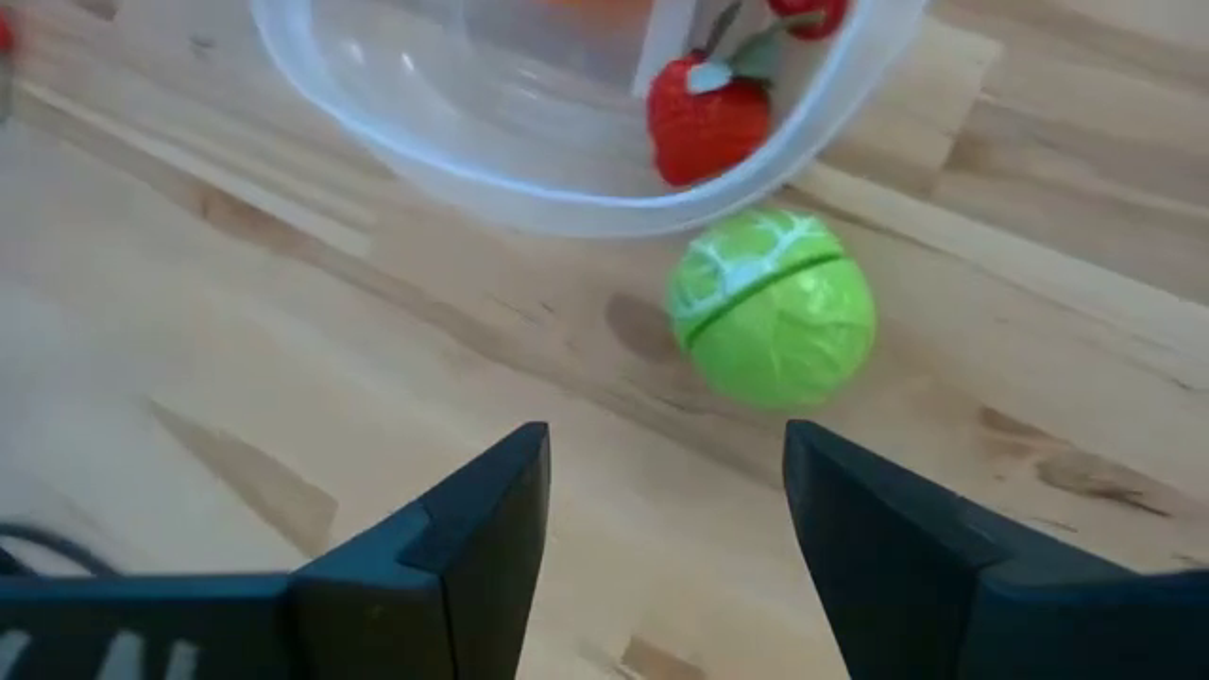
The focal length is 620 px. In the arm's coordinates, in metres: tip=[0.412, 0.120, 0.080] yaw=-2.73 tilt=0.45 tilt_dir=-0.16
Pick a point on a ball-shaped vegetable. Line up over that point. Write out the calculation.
Ball-shaped vegetable: at (773, 312)
Spot straight below the gripper: (733, 395)
Offset right in the image ~ 0.010 m
Offset up in the image ~ 0.022 m
Image right, in the arm's axes = (cos(yaw), sin(yaw)) = (cos(-2.73), sin(-2.73)) = (-0.916, -0.400)
Image up, in the arm's axes = (-sin(yaw), cos(yaw)) = (0.400, -0.916)
Move = offset right * image right + offset up * image up = 0.010 * (-0.916, -0.400) + 0.022 * (0.400, -0.916) = (0.000, -0.024) m
Goal = tip + move = (0.412, 0.120) + (0.000, -0.024) = (0.412, 0.096) m
Length of the move = sqrt(0.000**2 + (-0.024)**2) = 0.024 m
Lined up to begin with (within 0.02 m)? 0.024 >= 0.02, so no
